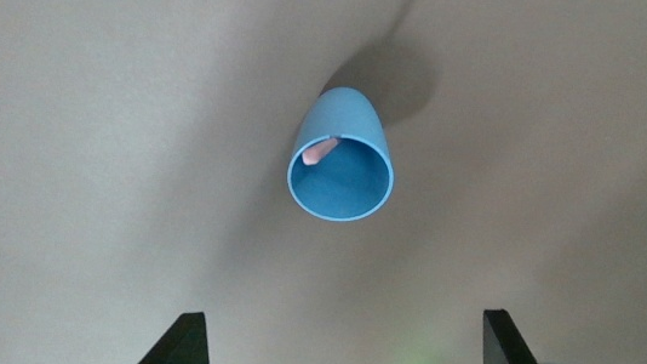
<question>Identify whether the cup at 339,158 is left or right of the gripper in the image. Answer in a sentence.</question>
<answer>To reach the cup at 339,158, the hand has to go left.</answer>
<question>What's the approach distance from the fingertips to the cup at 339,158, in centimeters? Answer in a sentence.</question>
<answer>The gripper's remaining advance to be level with the cup at 339,158 is 25.3 centimeters.</answer>
